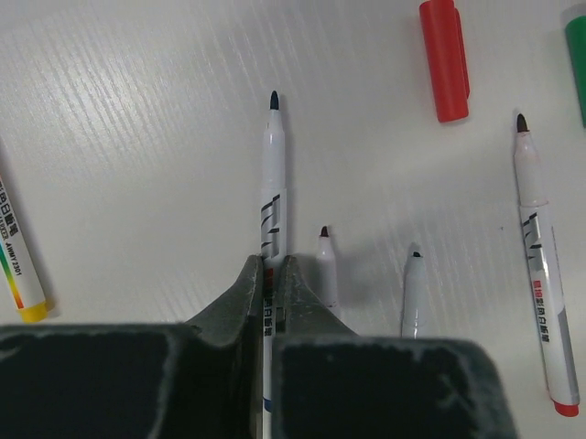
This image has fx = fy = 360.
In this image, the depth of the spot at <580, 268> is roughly 15 cm.
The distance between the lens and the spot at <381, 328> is 16 cm.
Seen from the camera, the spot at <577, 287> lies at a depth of 15 cm.
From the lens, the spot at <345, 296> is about 15 cm away.
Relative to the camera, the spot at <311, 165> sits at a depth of 14 cm.
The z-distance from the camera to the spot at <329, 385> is 3 cm.
